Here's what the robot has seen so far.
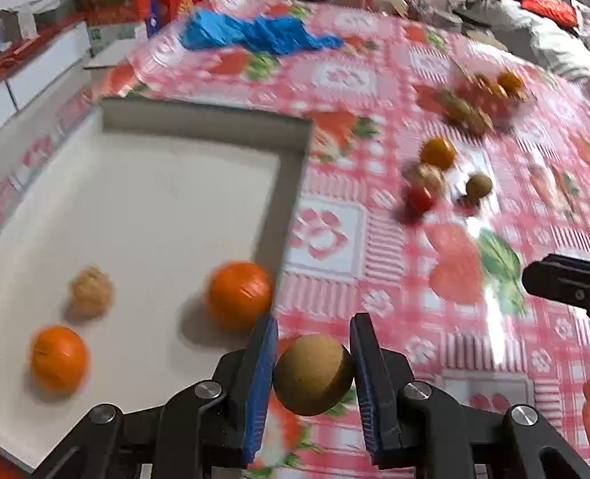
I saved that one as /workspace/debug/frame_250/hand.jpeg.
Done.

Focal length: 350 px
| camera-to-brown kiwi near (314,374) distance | 10 centimetres |
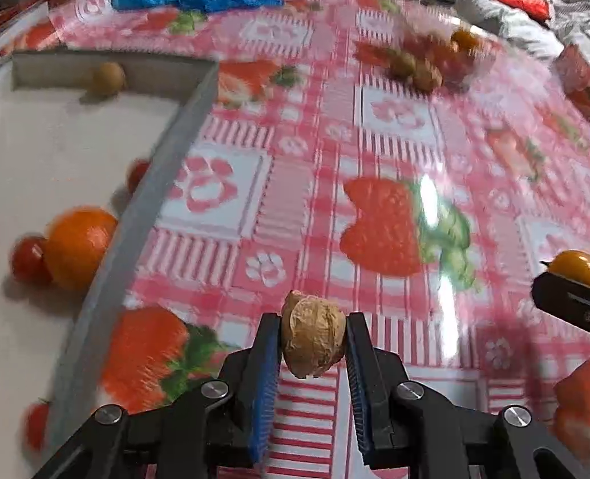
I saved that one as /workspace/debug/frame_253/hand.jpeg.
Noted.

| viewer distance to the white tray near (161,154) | 16 centimetres |
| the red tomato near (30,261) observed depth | 13 centimetres |
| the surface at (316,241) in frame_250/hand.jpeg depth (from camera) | 25 centimetres |
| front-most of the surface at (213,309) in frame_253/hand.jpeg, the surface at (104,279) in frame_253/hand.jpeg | The surface at (104,279) in frame_253/hand.jpeg |
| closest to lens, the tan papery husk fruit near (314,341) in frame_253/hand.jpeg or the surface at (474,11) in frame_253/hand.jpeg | The tan papery husk fruit near (314,341) in frame_253/hand.jpeg |
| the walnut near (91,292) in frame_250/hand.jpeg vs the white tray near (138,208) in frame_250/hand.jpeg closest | The walnut |
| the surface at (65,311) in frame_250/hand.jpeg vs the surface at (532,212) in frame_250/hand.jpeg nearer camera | The surface at (65,311) in frame_250/hand.jpeg |
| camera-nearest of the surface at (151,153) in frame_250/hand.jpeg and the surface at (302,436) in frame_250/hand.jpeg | The surface at (302,436) in frame_250/hand.jpeg |
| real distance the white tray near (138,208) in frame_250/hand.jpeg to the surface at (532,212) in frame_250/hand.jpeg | 35 centimetres |
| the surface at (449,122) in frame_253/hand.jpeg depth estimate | 28 centimetres |
